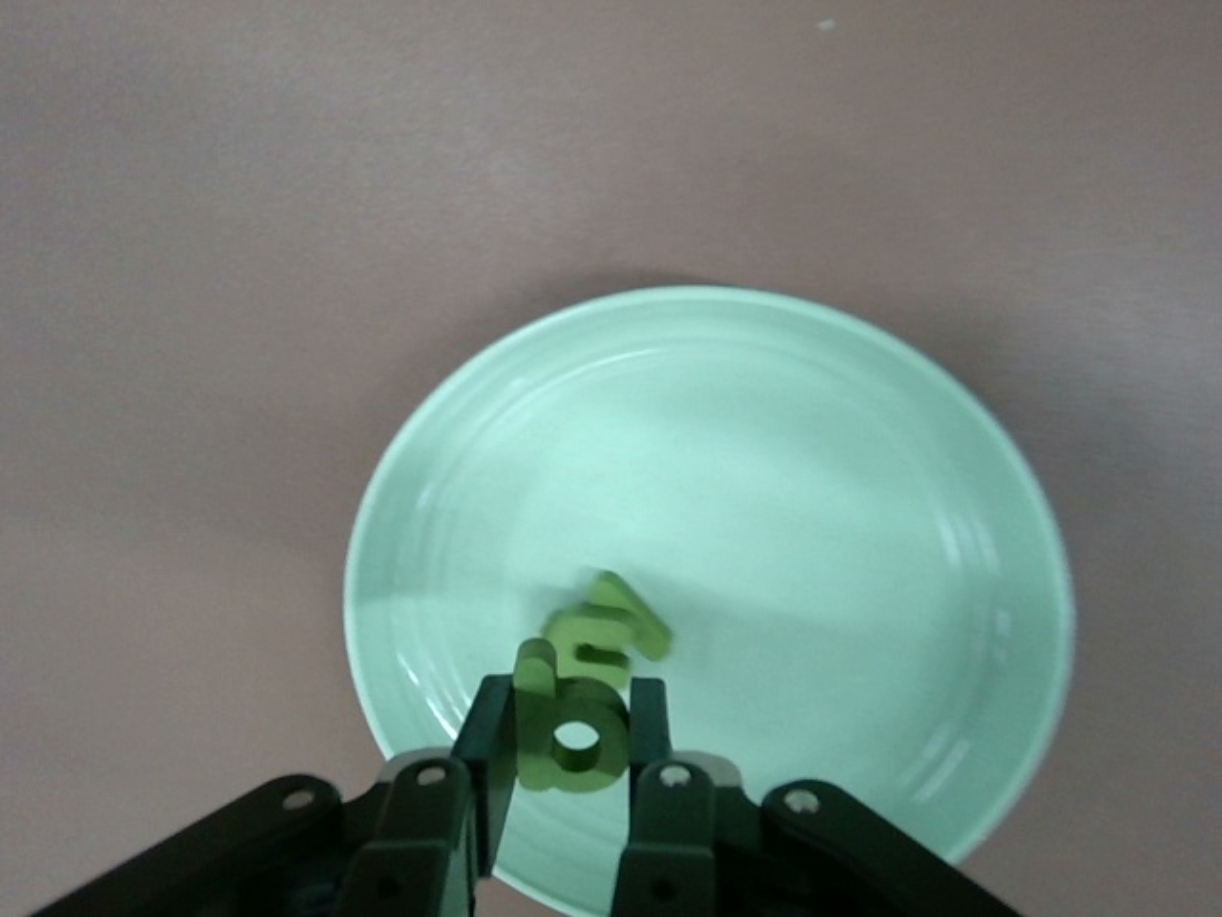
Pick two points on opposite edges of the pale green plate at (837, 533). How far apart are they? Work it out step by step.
Actual size ≈ 18.9 cm
Opposite edges: (371, 485), (1072, 615)
Size in pixels = √((1072 − 371)² + (615 − 485)²) = 713 px
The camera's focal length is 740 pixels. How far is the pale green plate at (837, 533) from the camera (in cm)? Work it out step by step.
Depth = focal length × actual size / size in pixels = 740 × 18.9 / 713 = 19.6 cm
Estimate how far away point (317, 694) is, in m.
0.253
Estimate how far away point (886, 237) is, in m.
0.200
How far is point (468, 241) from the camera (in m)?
0.210
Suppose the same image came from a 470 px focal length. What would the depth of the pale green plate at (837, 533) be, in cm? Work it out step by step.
Depth = focal length × actual size / size in pixels = 470 × 18.9 / 713 = 12.5 cm
